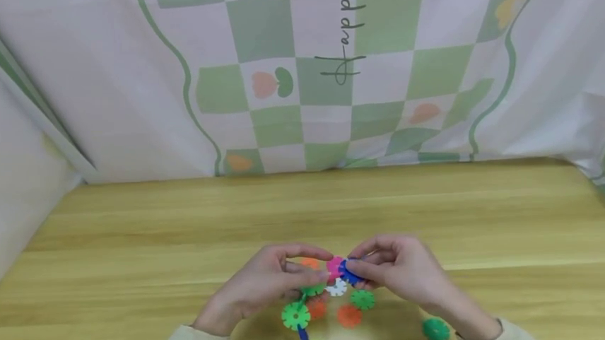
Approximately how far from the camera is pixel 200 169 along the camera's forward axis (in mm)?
683

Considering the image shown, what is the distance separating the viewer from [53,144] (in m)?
0.610

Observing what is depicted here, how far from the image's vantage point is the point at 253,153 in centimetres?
64.0

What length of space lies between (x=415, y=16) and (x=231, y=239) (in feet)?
1.474

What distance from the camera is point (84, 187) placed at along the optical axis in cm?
67.9

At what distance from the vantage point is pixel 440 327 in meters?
0.412

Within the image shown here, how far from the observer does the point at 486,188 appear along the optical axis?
2.022 ft

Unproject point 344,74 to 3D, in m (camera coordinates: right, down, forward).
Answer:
(0.062, -0.157, 0.513)

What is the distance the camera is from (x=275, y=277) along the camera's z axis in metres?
0.347

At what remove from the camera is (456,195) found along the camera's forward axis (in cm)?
60.5

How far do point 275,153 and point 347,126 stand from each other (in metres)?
0.148

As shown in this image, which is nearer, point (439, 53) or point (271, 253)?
point (271, 253)

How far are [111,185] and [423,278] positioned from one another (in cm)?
62.7

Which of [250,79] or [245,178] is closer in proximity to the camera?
[250,79]

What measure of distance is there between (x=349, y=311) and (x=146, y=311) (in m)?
0.281

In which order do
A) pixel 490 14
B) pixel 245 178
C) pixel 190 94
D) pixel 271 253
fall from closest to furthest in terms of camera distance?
pixel 271 253, pixel 490 14, pixel 190 94, pixel 245 178

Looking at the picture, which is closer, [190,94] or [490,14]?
[490,14]

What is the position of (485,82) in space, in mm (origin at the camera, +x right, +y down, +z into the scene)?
(295, -155, 560)

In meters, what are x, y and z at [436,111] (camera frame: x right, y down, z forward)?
(0.226, -0.109, 0.582)

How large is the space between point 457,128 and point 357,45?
280 mm

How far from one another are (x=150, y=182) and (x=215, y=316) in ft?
1.502

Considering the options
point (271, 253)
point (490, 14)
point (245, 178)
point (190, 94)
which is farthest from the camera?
point (245, 178)

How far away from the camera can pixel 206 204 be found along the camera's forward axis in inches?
24.83
